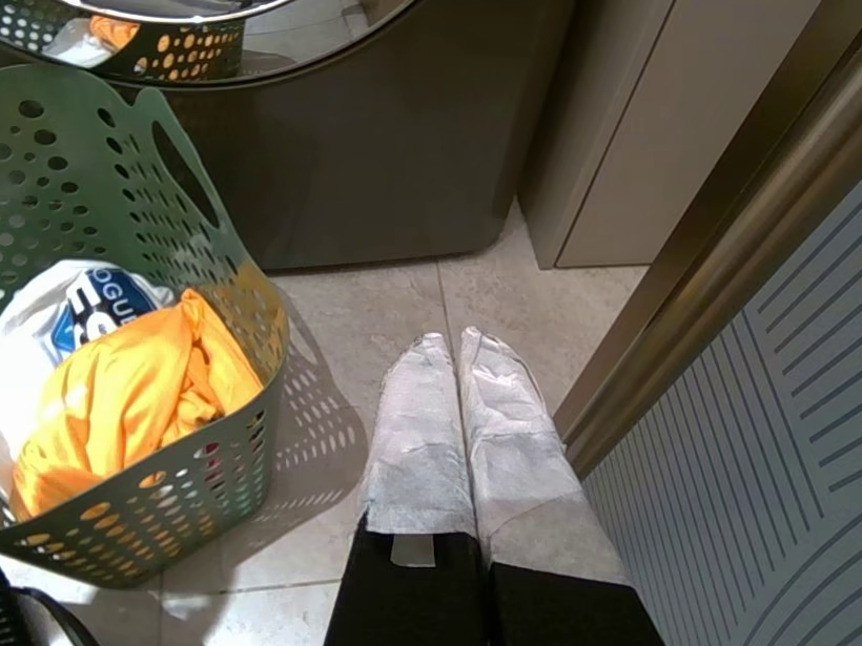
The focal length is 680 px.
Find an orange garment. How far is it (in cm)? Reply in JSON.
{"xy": [149, 381], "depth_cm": 61.3}
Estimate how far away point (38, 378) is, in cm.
63.4
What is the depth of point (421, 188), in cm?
76.7
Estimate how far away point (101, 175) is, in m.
0.662
